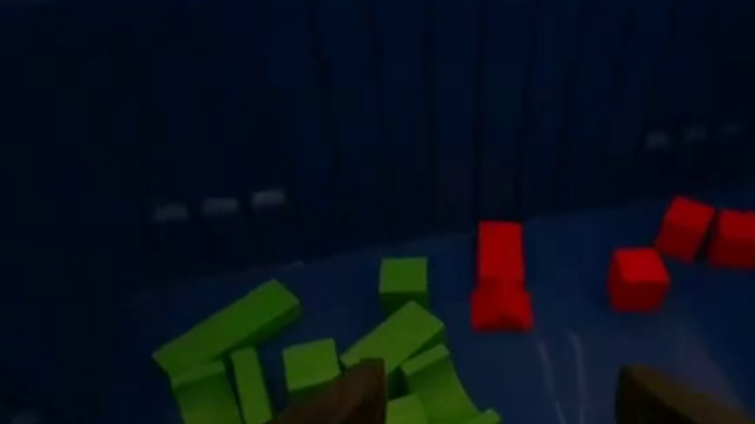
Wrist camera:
Q: Sighting down the gripper, is the red block near (638, 270) within 2 in of that line?
A: no
Q: Right or left: which way to slide the gripper toward the red brick near (738, 244)?
A: right
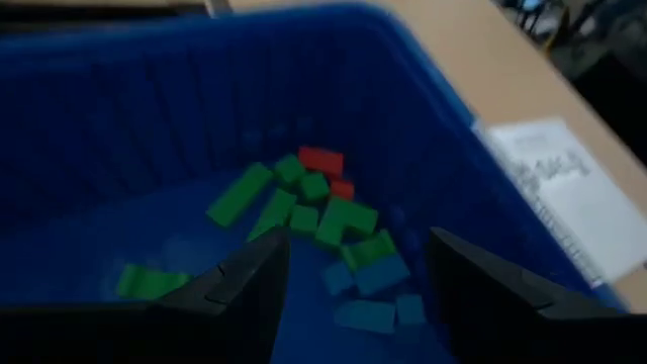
Q: Right or left: which way to slide the gripper toward the green block near (225, 210)?
A: left
